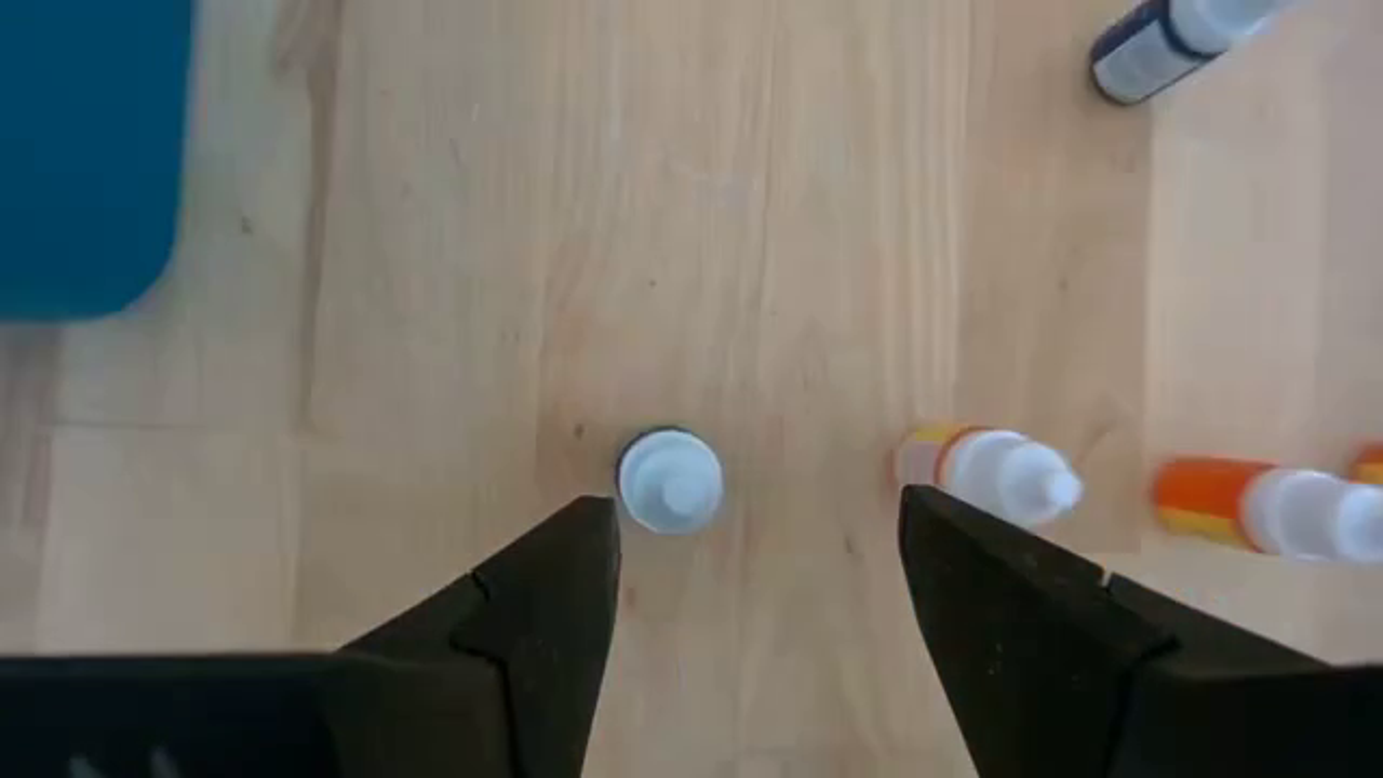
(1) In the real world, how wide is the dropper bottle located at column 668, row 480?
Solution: Edge to edge, the dropper bottle located at column 668, row 480 spans 2.1cm.
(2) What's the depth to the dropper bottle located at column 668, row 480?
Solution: Seen from the camera, the dropper bottle located at column 668, row 480 lies at a depth of 13.3cm.
